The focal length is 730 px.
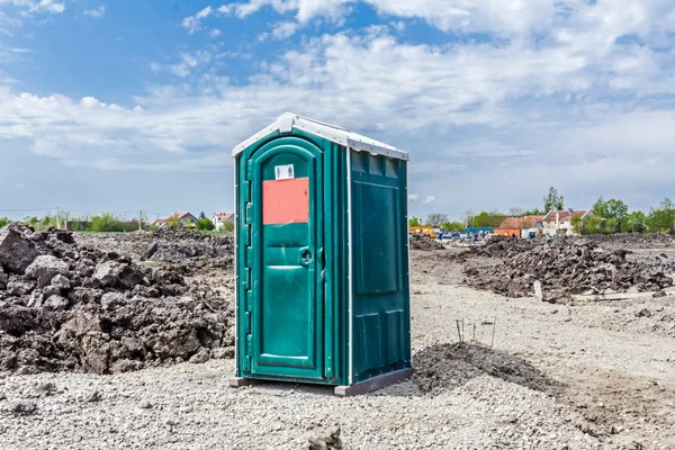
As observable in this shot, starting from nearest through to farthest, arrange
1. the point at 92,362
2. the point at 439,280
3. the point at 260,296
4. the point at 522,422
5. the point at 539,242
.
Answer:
the point at 522,422 → the point at 260,296 → the point at 92,362 → the point at 439,280 → the point at 539,242

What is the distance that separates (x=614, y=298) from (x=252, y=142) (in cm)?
1177

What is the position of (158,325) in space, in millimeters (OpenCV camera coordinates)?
(-2062, 1157, 8422)

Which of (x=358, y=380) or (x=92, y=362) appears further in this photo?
(x=92, y=362)

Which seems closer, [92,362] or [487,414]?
[487,414]

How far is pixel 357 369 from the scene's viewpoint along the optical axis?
6.43 m

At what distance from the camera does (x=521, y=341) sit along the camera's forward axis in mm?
10469

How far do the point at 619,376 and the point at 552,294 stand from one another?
1080 cm

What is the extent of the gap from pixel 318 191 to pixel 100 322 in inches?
140

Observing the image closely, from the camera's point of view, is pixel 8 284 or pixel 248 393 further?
pixel 8 284

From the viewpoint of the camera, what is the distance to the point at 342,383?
6391 millimetres

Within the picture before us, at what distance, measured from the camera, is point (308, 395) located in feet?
21.1

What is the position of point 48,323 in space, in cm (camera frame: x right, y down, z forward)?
(-345, 118, 877)

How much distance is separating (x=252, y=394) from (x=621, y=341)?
6898 mm

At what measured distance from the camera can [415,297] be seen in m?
16.5

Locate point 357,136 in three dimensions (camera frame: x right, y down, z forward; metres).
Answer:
(0.18, -0.81, 6.72)

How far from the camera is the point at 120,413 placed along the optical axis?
577 cm

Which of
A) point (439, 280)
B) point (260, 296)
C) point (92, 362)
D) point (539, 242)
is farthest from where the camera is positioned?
point (539, 242)

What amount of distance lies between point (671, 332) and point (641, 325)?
2.07 feet

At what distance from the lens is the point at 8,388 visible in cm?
642

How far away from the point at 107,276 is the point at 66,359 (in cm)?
185

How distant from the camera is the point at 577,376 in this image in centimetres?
762

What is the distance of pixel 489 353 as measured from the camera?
25.5ft
